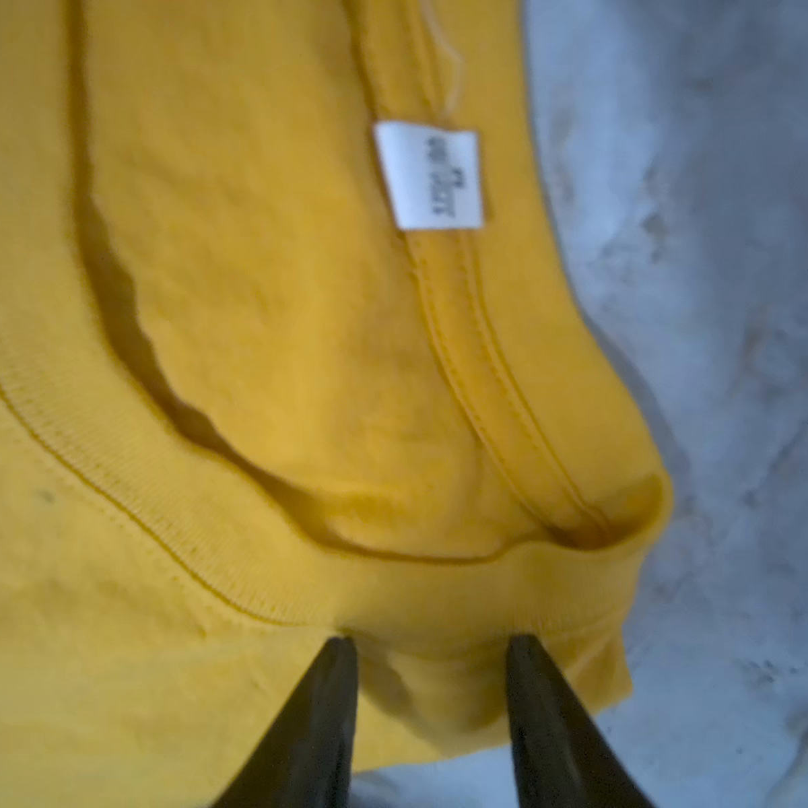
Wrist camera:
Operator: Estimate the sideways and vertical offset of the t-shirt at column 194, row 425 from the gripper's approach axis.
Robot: left 0.048 m, then up 0.044 m
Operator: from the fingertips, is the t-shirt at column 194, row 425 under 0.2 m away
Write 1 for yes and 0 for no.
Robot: 1
